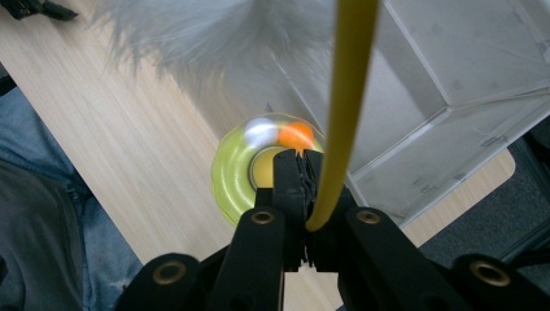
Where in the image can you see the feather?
[195,33]

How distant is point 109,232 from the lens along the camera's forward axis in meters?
0.439

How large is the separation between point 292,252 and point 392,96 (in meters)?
0.439

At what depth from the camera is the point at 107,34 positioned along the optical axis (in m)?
0.428

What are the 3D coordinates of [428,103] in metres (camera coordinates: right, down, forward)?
(0.256, -0.087, 0.466)

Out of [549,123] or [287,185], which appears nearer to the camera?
[287,185]

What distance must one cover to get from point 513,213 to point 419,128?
1064 millimetres

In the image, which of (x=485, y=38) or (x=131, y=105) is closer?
(x=485, y=38)

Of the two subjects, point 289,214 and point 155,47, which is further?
point 155,47

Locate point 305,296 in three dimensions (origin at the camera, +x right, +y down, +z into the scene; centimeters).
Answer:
(4.9, 22.3, 44.4)

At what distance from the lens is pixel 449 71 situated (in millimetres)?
435

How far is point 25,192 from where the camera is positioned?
0.381 metres

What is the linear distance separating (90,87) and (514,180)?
149.2cm

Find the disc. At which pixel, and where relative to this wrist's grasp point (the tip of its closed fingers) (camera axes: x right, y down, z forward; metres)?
[231,175], offset (-0.034, 0.006, 0.056)

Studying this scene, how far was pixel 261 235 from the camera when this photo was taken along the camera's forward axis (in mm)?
68

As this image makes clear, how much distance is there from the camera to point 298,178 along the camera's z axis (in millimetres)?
94

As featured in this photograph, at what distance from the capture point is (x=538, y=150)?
1163mm

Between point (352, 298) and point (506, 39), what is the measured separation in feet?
1.367

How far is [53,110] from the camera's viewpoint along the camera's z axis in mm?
415

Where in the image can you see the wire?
[346, 97]
